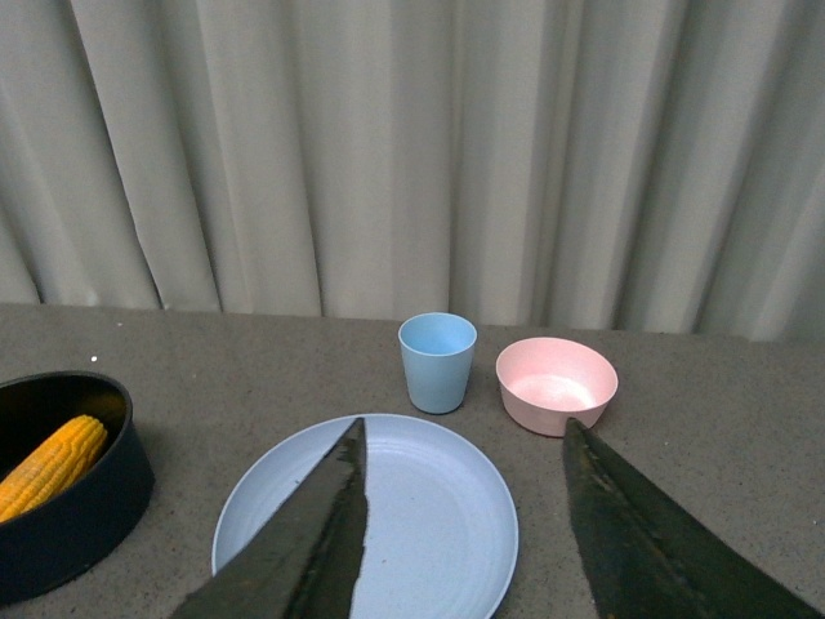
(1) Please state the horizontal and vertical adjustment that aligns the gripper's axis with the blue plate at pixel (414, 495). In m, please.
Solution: The gripper should go 0.008 meters to the left and 0.279 meters down.
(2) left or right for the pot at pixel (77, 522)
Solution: Left, that's it.
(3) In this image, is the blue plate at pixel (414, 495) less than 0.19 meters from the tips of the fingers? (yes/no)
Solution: no
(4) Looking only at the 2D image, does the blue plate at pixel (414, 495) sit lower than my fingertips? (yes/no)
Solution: Yes.
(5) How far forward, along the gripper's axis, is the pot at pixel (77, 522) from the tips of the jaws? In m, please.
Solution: 0.161 meters in the pointing direction.
